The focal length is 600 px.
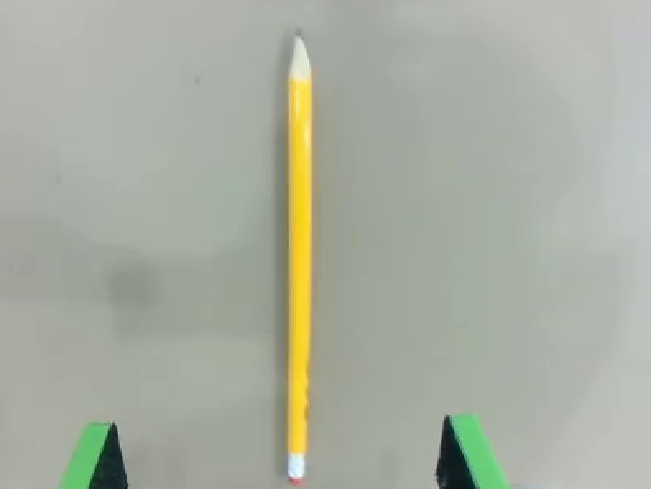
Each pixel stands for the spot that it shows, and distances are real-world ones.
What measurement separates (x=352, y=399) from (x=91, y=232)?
0.13 metres

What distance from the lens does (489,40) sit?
0.21 metres

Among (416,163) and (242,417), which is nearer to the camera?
(416,163)

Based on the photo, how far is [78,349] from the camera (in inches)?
8.64

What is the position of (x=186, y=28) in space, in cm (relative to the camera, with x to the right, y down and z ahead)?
(-4.6, -7.4, 19.0)

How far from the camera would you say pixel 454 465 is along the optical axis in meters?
0.13

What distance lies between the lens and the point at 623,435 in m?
0.29

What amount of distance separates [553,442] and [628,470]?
7.0cm

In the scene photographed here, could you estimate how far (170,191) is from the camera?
0.680ft

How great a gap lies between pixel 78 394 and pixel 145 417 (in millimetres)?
30

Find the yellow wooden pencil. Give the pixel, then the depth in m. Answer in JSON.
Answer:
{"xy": [301, 259], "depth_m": 0.218}

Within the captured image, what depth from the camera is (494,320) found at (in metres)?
0.25

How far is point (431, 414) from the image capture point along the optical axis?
25.7 cm

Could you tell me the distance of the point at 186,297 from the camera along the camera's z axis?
221mm

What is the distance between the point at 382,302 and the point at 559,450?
0.447 feet

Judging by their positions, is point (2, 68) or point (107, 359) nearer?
point (2, 68)

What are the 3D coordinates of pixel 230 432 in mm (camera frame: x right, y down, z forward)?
(-39, 80, 243)

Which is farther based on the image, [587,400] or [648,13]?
[587,400]
